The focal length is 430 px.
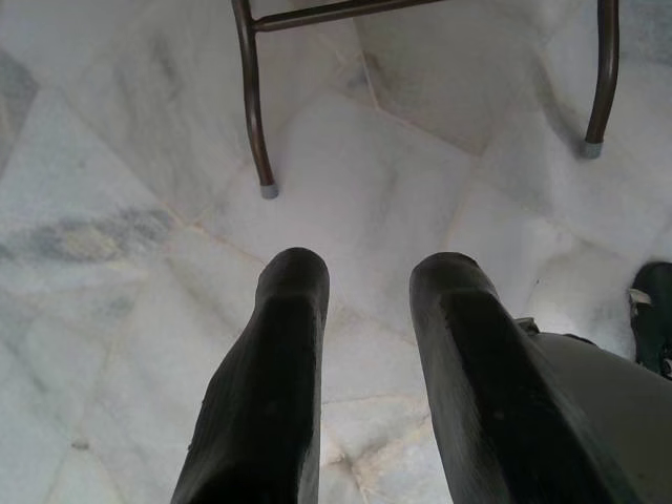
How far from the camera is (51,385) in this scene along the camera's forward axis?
69.1 centimetres

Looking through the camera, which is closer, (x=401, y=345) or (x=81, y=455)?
(x=401, y=345)

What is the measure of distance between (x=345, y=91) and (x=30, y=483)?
0.80 metres

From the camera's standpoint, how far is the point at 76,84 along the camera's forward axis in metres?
0.67

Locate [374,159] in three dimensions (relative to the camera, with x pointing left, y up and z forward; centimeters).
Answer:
(-5.2, 13.2, 60.9)

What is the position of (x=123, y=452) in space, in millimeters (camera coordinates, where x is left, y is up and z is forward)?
(342, -319, 679)

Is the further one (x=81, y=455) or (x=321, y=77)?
(x=81, y=455)

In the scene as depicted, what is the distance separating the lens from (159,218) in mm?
658

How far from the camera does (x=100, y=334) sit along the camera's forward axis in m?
0.68

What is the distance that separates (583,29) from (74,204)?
0.79 m

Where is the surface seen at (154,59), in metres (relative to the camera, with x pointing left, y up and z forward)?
(0.281, 0.296, 0.654)

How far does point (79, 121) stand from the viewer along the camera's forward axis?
0.67 metres

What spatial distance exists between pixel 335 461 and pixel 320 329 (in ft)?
2.04

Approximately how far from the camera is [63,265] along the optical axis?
68.3 cm

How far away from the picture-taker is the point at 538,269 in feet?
1.91

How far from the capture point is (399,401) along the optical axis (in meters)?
0.61

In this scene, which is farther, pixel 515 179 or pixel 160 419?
pixel 160 419

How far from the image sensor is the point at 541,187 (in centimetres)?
57.9

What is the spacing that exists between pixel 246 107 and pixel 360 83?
0.574 feet

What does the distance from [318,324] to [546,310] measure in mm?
584

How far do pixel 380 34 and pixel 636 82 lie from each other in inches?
13.67
